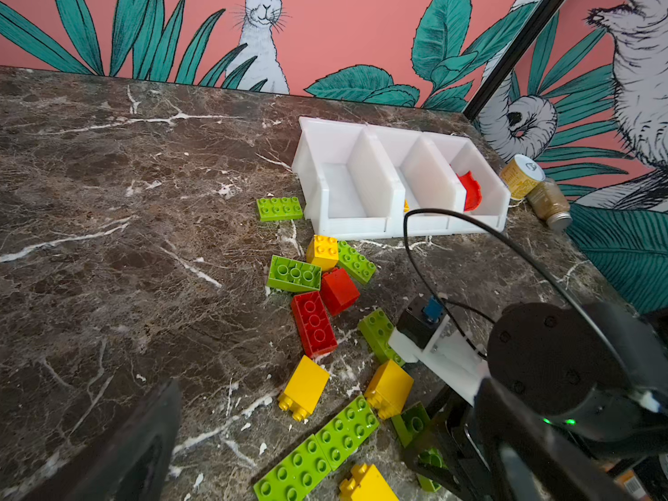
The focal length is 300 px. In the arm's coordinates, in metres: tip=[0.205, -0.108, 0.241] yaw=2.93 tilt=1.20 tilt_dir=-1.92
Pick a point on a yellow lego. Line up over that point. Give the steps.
Yellow lego: at (301, 395)
Where the gripper would land: (235, 464)
Offset right in the image ≈ 0.049 m
Offset up in the image ≈ 0.046 m
Image right, in the arm's axes = (cos(yaw), sin(yaw)) = (cos(2.93), sin(2.93)) = (-0.978, 0.210)
Image up, in the arm's axes = (-sin(yaw), cos(yaw)) = (-0.210, -0.978)
Move = offset right * image right + offset up * image up = 0.049 * (-0.978, 0.210) + 0.046 * (-0.210, -0.978) = (-0.058, -0.035) m
Target = tip + move = (0.205, -0.108) + (-0.058, -0.035) = (0.147, -0.143) m
Distance to move = sqrt((-0.058)^2 + (-0.035)^2) = 0.068 m
Lined up before the move (within 0.02 m)? 0.068 >= 0.02, so no
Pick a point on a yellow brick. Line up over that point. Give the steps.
Yellow brick: at (322, 253)
Where the gripper would land: (235, 464)
Offset right in the image ≈ 0.067 m
Offset up in the image ≈ 0.196 m
Image right, in the arm's axes = (cos(yaw), sin(yaw)) = (cos(2.93), sin(2.93)) = (-0.978, 0.210)
Image up, in the arm's axes = (-sin(yaw), cos(yaw)) = (-0.210, -0.978)
Move = offset right * image right + offset up * image up = 0.067 * (-0.978, 0.210) + 0.196 * (-0.210, -0.978) = (-0.107, -0.178) m
Target = tip + move = (0.205, -0.108) + (-0.107, -0.178) = (0.098, -0.286) m
Distance to move = sqrt((-0.107)^2 + (-0.178)^2) = 0.208 m
Lined up before the move (within 0.02 m)? 0.208 >= 0.02, so no
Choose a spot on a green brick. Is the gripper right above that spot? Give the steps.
Green brick: at (295, 275)
Where the gripper would land: (235, 464)
Offset right in the image ≈ 0.041 m
Offset up in the image ≈ 0.176 m
Image right, in the arm's axes = (cos(yaw), sin(yaw)) = (cos(2.93), sin(2.93)) = (-0.978, 0.210)
Image up, in the arm's axes = (-sin(yaw), cos(yaw)) = (-0.210, -0.978)
Move = offset right * image right + offset up * image up = 0.041 * (-0.978, 0.210) + 0.176 * (-0.210, -0.978) = (-0.077, -0.164) m
Target = tip + move = (0.205, -0.108) + (-0.077, -0.164) = (0.128, -0.272) m
Distance to move = sqrt((-0.077)^2 + (-0.164)^2) = 0.181 m
Lined up (within 0.02 m)? 0.181 >= 0.02, so no
